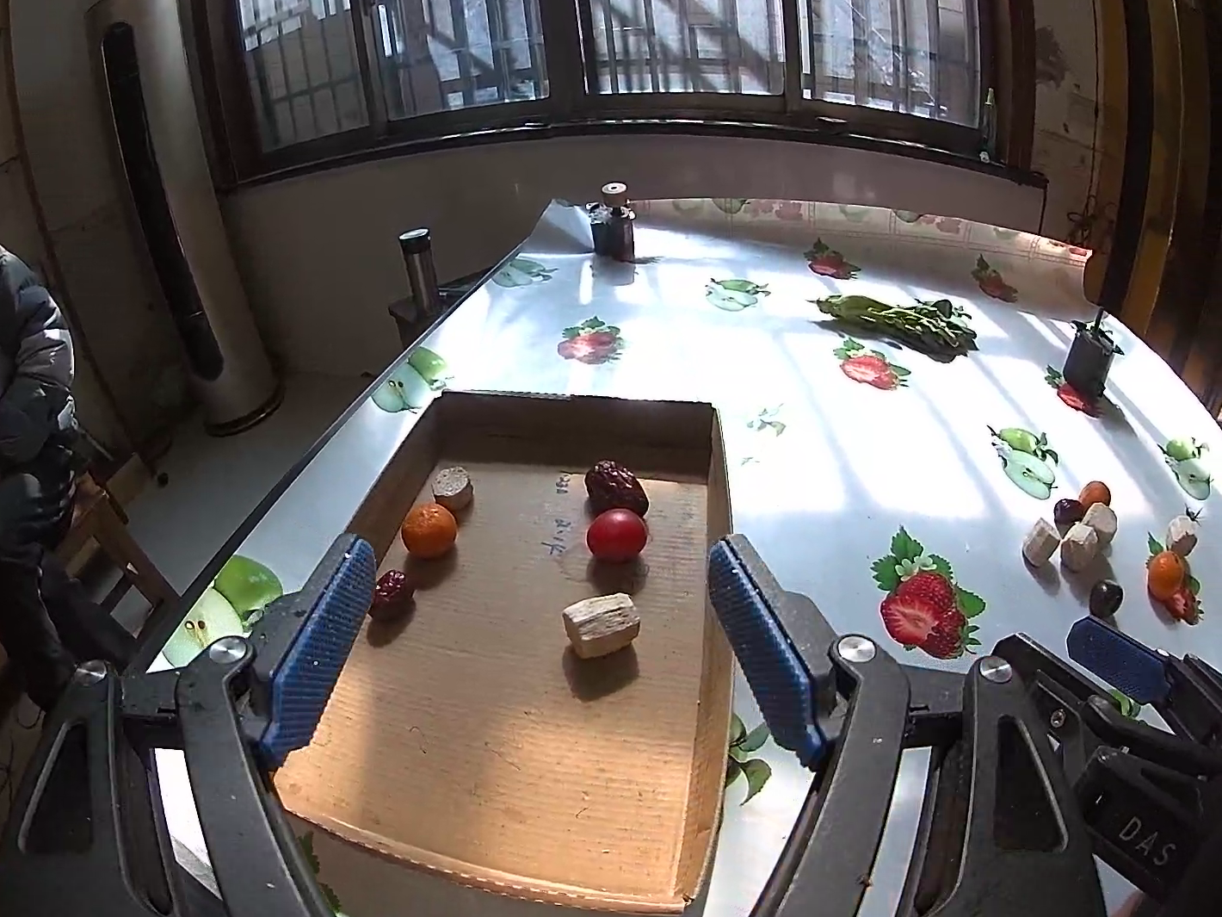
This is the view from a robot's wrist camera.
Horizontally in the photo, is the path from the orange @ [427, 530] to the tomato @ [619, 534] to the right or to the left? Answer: right
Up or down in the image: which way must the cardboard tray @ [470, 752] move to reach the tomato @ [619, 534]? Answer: up
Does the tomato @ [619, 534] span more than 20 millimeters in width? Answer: Yes
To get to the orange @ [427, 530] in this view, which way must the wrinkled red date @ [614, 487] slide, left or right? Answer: left
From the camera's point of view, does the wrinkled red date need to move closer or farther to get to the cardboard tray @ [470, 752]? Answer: closer
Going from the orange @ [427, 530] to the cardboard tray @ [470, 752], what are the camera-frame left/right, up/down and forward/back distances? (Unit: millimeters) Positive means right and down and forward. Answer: (+33, +86, -91)
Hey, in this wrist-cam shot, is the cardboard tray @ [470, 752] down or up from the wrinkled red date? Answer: down
